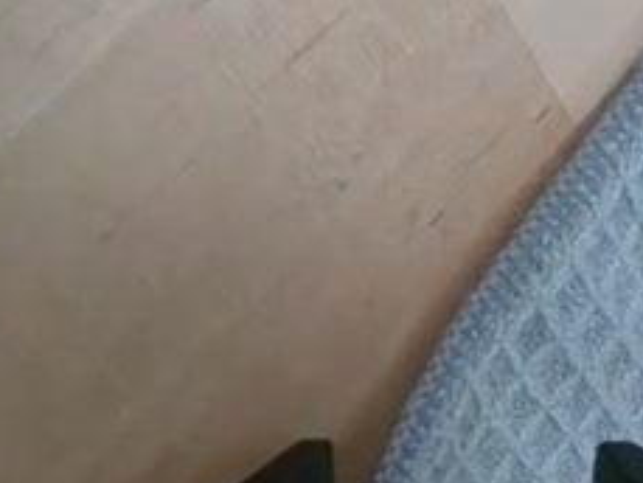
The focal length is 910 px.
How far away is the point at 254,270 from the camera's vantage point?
0.104 meters

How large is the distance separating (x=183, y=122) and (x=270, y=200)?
13 mm

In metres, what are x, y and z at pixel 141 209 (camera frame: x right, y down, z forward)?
(-0.019, -0.003, 0.098)

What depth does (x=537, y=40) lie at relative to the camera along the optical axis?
0.117 metres

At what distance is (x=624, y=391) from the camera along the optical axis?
0.415 feet

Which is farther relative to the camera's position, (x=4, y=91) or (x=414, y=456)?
(x=414, y=456)

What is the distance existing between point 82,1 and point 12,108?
12 millimetres

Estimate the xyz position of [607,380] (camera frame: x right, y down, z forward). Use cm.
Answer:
(4.1, 2.0, 12.5)

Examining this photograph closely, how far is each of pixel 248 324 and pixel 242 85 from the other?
0.086 feet

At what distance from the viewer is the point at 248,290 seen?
0.104 meters

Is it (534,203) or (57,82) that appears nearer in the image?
(57,82)

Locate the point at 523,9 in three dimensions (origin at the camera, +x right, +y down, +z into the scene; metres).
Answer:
(0.026, -0.029, 0.116)

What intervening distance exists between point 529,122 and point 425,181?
1.7 cm

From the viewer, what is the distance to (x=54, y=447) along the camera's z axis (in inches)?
3.80

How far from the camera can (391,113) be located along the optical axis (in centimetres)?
10.9

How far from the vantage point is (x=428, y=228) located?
0.113 m

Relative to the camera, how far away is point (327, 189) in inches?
4.20

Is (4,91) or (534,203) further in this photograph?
(534,203)

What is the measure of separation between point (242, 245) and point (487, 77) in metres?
0.038

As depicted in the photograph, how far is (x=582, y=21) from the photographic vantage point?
0.393 feet

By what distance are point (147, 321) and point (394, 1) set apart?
0.046 m
